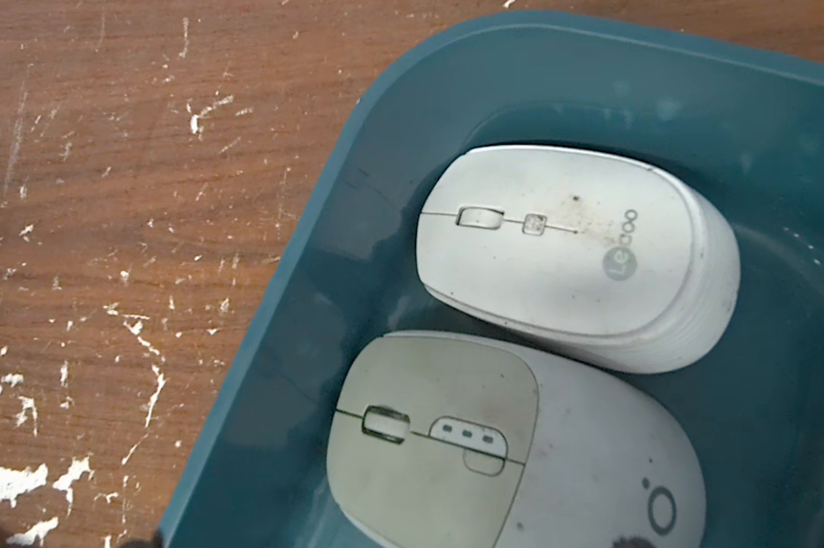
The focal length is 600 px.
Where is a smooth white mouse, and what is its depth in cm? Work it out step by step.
Location: (505, 460)
Edges: (333, 421), (702, 532)
Apparent span = sqrt((702 - 333)^2 + (532 - 421)^2) = 385 px
Physical span ≈ 10.5 cm
Distance from the camera = focal length * physical span / apparent span = 600 * 10.5 / 385 = 16.4 cm
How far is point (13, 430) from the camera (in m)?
0.25
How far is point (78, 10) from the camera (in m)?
0.32
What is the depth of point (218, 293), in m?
0.24
